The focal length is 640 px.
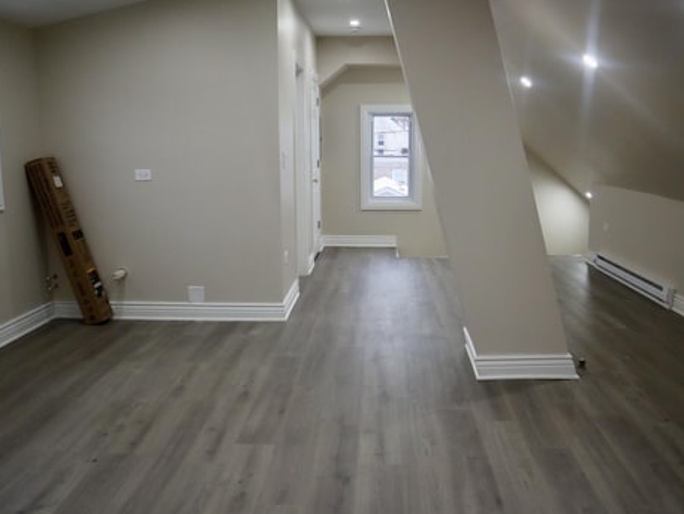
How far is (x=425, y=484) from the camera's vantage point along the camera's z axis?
2.71 metres

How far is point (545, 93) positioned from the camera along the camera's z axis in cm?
602

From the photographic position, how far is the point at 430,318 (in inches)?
203

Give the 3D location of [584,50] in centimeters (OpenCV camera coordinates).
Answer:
(157, -134, 405)

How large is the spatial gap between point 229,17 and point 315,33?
2827 mm

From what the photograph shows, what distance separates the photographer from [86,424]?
336cm

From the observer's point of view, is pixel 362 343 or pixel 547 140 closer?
pixel 362 343

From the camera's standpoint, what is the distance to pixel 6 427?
10.9 ft

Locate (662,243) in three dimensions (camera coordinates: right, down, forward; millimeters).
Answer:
(2836, -119, 5522)

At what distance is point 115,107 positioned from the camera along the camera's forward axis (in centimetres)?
500

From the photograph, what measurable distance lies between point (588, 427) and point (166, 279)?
3.39m

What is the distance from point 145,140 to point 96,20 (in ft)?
3.11

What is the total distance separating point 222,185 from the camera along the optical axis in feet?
16.5

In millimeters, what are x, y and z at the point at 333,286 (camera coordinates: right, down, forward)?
(-84, 295, 6325)

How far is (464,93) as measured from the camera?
3549 millimetres

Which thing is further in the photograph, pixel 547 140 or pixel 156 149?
pixel 547 140

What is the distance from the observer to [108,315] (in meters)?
5.19

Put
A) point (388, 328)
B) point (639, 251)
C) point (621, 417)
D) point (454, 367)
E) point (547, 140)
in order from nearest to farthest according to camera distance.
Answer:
1. point (621, 417)
2. point (454, 367)
3. point (388, 328)
4. point (639, 251)
5. point (547, 140)

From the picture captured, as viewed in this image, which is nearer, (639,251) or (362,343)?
(362,343)

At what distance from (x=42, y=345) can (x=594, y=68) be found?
4262 mm

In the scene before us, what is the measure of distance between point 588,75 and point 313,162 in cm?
362

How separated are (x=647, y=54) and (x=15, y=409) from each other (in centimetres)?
387

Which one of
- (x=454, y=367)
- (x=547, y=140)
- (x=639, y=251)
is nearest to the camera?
(x=454, y=367)
